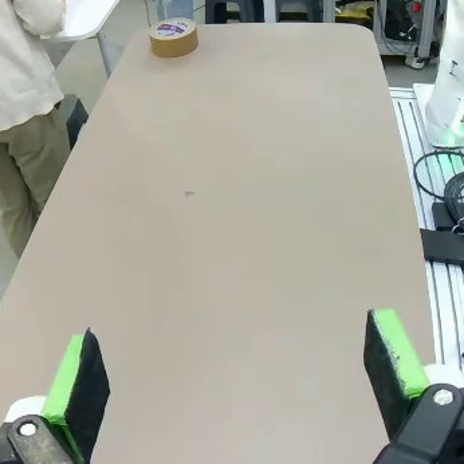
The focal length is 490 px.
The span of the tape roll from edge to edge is 0.107 m.
